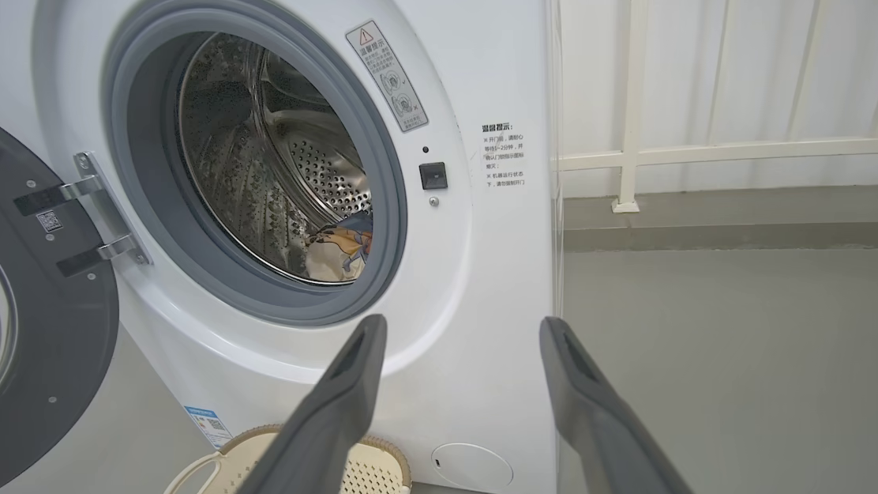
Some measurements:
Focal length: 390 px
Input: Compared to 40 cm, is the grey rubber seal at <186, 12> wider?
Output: No
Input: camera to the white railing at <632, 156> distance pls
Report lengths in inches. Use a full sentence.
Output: From the lens, the white railing at <632, 156> is about 39 in away.
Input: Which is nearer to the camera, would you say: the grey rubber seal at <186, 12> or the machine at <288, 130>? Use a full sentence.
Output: Between the grey rubber seal at <186, 12> and the machine at <288, 130>, the one that comes first in depth is the grey rubber seal.
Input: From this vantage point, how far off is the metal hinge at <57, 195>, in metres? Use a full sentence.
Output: Relative to the camera, the metal hinge at <57, 195> sits at a depth of 0.39 m.
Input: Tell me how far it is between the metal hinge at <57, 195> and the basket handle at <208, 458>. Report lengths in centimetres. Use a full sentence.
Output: A straight line from the metal hinge at <57, 195> to the basket handle at <208, 458> would be 36 cm long.
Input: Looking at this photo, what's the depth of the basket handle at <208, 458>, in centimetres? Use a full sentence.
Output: From the viewpoint of this photo, the basket handle at <208, 458> is 49 cm away.
